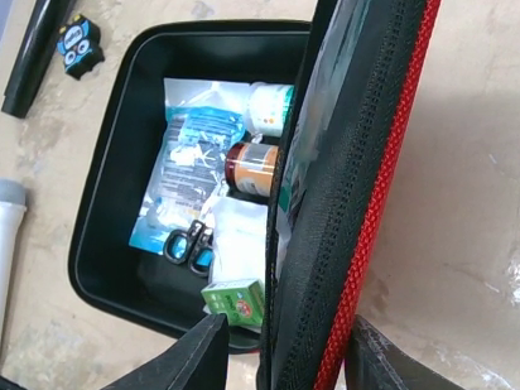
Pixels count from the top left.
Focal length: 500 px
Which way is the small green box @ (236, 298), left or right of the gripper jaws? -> left
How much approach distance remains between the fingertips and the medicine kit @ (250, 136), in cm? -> 29.8
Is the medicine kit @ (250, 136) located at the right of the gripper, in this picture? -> nope
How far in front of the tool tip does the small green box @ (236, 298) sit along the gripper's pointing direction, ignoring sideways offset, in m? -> 0.153
